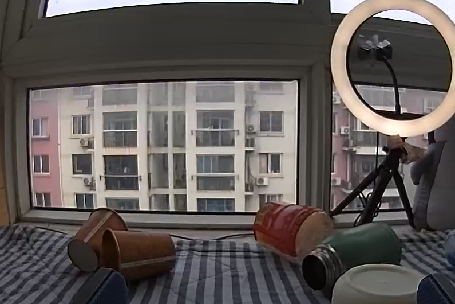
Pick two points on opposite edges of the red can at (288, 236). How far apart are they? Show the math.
Real span ≈ 7.6 cm
Edge pixels: (280, 253), (303, 206)
Span in the image = √((303 - 280)² + (253 - 206)²) = 52 px
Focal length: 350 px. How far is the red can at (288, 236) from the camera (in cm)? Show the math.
Distance from the camera = focal length · real span / span in the image = 350 · 7.6 / 52 = 51.2 cm
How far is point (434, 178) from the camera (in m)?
0.682
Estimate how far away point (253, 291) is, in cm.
41.4
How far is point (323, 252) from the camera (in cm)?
40.2
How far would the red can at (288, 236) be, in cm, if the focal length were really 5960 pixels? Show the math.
Distance from the camera = focal length · real span / span in the image = 5960 · 7.6 / 52 = 871.1 cm
